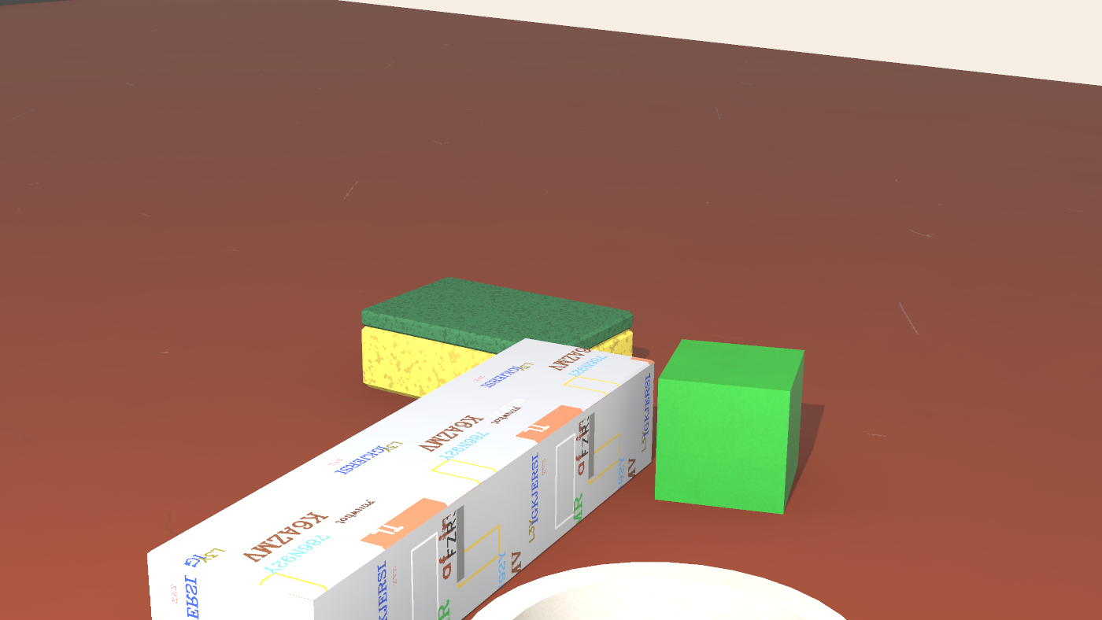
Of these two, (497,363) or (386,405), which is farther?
(386,405)

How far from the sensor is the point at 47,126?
1.08 meters

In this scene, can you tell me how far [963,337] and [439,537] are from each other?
324 millimetres

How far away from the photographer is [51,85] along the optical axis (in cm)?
125.6

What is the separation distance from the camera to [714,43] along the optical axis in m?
1.55

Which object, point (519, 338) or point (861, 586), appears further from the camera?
point (519, 338)

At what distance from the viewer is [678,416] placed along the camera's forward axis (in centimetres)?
46.9

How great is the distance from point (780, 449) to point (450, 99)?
2.570ft

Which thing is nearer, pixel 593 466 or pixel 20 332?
pixel 593 466

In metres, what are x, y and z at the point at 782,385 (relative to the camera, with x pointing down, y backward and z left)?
(0.023, -0.462, -0.070)

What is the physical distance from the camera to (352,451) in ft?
1.38

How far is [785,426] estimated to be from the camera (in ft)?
1.51

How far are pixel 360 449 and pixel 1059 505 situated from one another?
0.22 m

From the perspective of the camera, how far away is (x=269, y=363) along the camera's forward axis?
599 millimetres

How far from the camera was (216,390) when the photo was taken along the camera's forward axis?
0.57 meters

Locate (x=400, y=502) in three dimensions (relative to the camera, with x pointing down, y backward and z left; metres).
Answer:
(0.049, -0.388, 0.038)

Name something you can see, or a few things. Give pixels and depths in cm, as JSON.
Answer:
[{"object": "box", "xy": [423, 498], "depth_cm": 39.0}]

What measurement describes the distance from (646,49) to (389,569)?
1.18m
